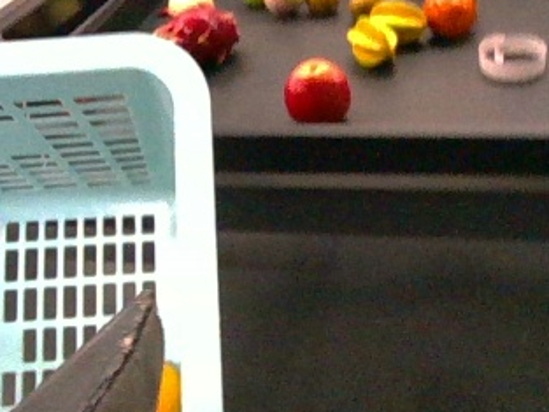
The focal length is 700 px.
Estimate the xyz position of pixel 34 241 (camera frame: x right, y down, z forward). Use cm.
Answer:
(-17.1, 2.4, 50.8)

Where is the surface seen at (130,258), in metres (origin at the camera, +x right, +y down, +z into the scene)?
(-0.102, 0.037, 0.506)

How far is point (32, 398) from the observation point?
3.08 inches

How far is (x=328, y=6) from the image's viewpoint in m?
1.297

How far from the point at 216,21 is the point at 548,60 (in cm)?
54.2

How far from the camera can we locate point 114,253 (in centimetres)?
50.5

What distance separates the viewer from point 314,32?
1248 millimetres

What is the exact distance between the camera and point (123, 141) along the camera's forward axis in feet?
1.332

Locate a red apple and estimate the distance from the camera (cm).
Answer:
(318, 92), 95.3 cm

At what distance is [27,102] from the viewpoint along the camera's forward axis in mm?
351

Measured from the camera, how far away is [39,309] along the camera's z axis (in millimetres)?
498

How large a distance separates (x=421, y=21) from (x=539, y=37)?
0.190 m

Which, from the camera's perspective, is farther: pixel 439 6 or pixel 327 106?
pixel 439 6

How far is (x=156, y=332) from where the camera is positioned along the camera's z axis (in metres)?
0.100

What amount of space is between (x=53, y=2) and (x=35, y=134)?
93.2 centimetres

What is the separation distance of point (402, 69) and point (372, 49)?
56 millimetres

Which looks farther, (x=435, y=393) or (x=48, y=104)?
(x=435, y=393)

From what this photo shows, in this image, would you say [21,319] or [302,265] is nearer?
[21,319]

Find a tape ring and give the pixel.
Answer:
[513,56]
